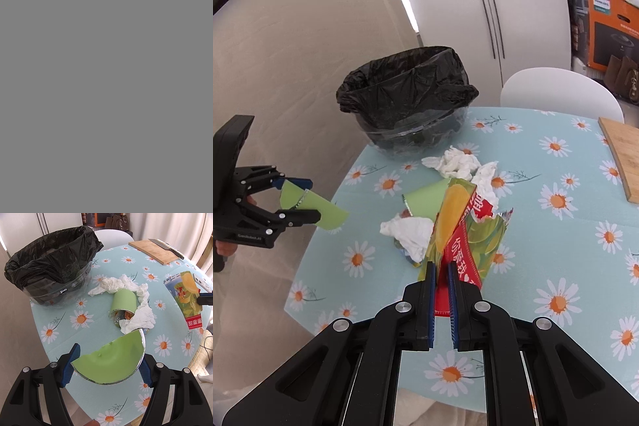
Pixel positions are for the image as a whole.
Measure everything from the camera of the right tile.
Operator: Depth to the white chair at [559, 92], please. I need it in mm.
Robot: 404 millimeters.
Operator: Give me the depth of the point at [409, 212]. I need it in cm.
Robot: 27.2 centimeters.
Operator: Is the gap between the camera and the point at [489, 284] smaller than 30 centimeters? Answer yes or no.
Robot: Yes.
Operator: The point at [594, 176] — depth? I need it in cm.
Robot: 26.1 centimeters.
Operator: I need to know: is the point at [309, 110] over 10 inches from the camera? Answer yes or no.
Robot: Yes.
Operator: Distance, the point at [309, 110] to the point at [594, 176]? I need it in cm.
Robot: 75.7 centimeters.
